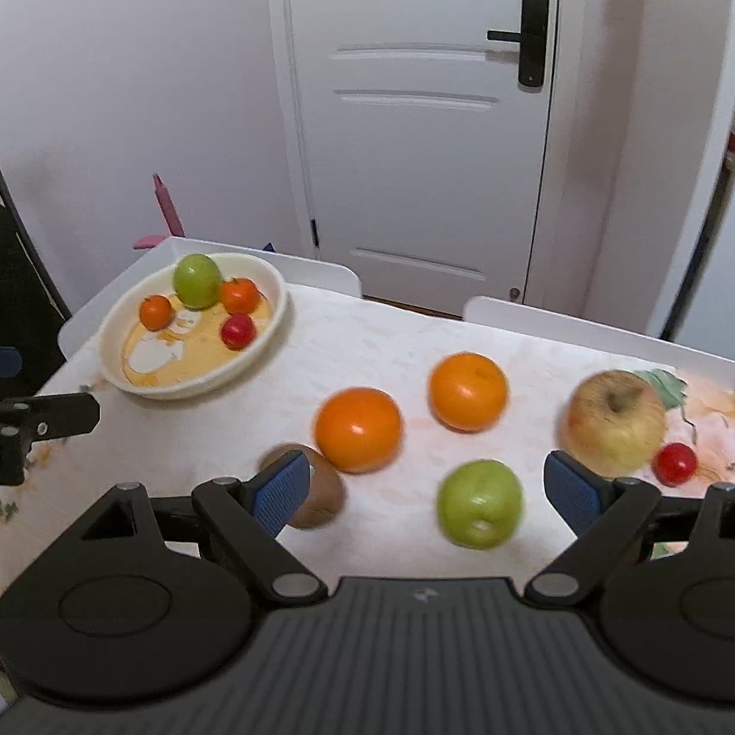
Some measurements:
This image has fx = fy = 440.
Cropping steadily from the right border, which object starts losing pixels first: the red cherry tomato at <677, 463> or the red fruit at <238, 331>?
the red cherry tomato
Hit the red cherry tomato at <677, 463> from its right side, as seen in the image: would it move toward the picture's middle?
yes
Would a leftward swipe starting at the red fruit at <238, 331>, as seen by the camera, head toward the apple at <482, 497>?
no
